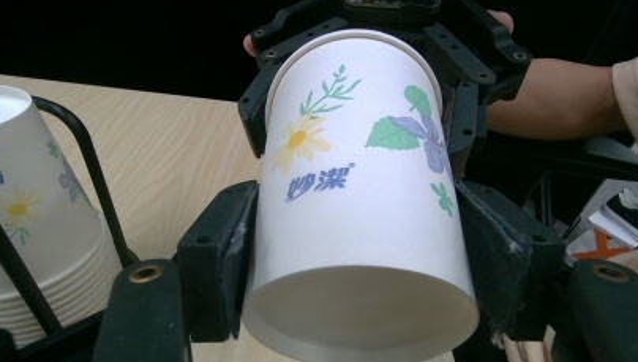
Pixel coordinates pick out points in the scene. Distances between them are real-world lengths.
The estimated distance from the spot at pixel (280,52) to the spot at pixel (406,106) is 9.6 cm.
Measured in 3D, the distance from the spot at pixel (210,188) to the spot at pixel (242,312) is 28.3 cm.
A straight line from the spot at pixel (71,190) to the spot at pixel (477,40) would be 21.1 cm long.
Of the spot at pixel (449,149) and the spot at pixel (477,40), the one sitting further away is the spot at pixel (477,40).
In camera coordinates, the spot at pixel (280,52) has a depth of 16.1 cm.
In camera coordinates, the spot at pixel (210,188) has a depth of 34.2 cm.
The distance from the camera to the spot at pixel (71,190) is 17.3 cm.
